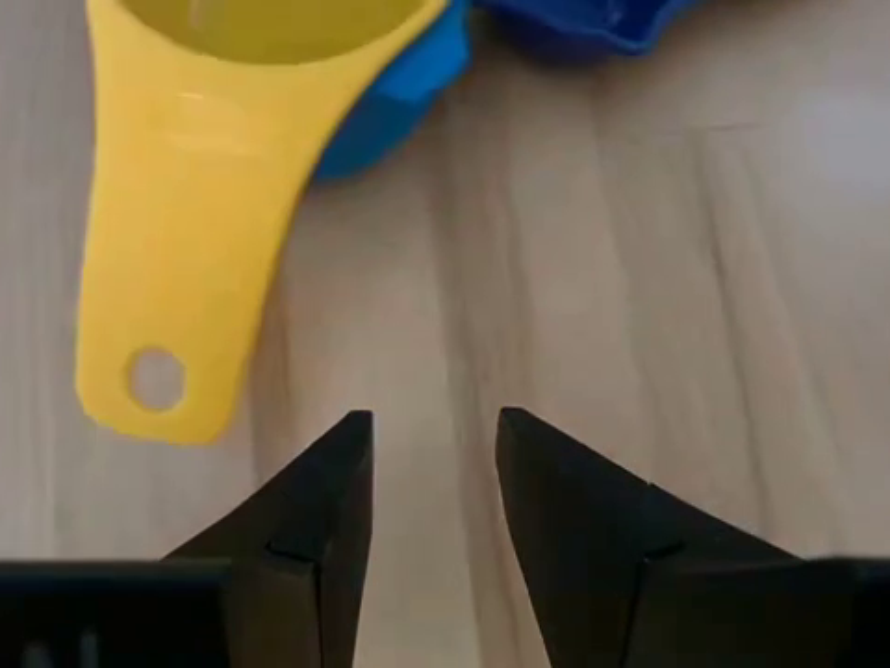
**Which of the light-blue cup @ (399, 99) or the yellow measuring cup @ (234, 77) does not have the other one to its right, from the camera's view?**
the light-blue cup

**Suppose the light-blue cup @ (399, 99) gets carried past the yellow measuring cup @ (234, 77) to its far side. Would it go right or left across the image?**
left

